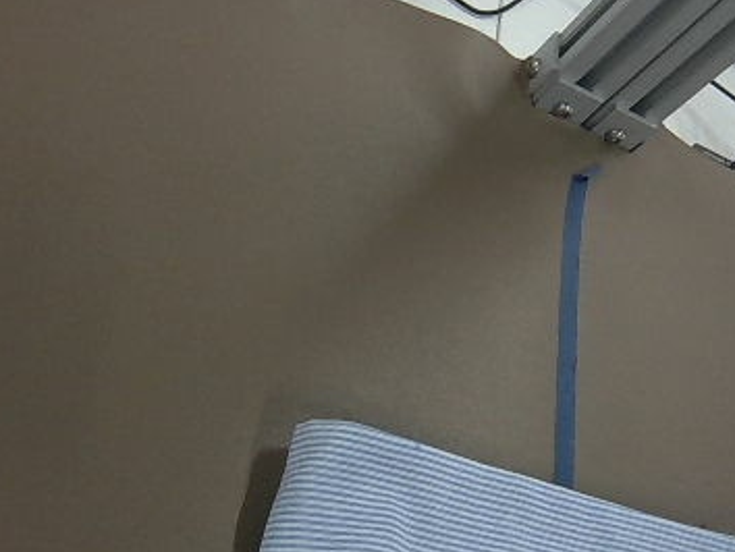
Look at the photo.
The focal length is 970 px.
- Tell me the distance between the camera and the spot at pixel (x=370, y=46).
1: 44.7 centimetres
2: 65.1 centimetres
- 1
- If I'm looking through this camera, how far away is the spot at pixel (x=227, y=32)?
1: 41.2 centimetres
2: 21.4 centimetres
- 1
- Give me the range from the camera to the spot at pixel (x=696, y=237).
1: 49.4 centimetres
2: 31.7 centimetres
- 1
